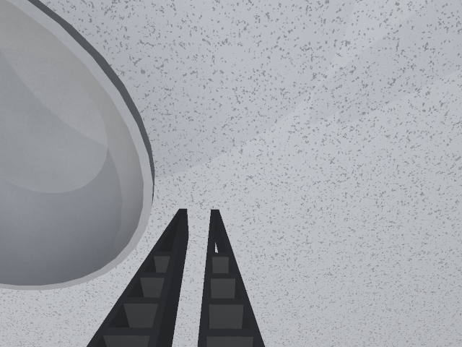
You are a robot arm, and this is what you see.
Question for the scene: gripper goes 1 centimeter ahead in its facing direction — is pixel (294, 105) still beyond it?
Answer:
Yep.
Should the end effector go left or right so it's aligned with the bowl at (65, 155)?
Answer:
My answer: left.
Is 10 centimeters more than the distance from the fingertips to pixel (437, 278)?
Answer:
Nope.
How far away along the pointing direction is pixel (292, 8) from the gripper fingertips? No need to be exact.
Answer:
Still 0.03 meters.
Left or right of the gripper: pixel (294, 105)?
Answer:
The answer is right.
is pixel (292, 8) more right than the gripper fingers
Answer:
Yep.
